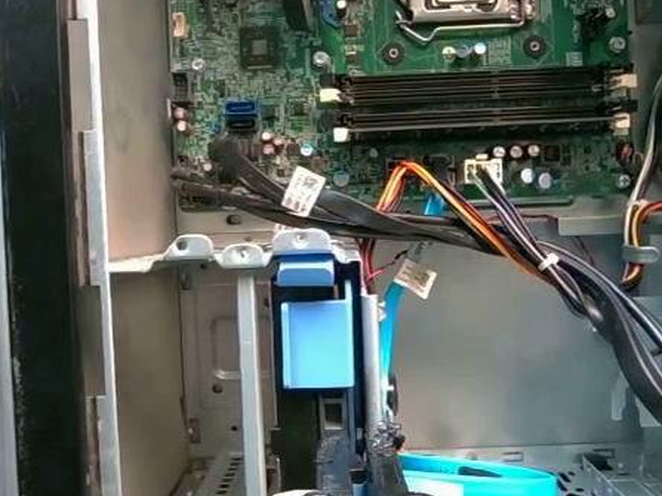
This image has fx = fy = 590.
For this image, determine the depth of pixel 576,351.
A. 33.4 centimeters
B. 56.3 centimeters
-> A.
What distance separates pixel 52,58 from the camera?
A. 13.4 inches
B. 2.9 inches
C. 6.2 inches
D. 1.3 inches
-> C.
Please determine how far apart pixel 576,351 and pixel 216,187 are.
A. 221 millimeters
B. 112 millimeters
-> A.
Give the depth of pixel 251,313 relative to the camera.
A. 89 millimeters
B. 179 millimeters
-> B.
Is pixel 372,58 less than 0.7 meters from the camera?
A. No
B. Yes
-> B.
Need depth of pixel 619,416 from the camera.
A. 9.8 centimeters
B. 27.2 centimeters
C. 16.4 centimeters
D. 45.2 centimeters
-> B.
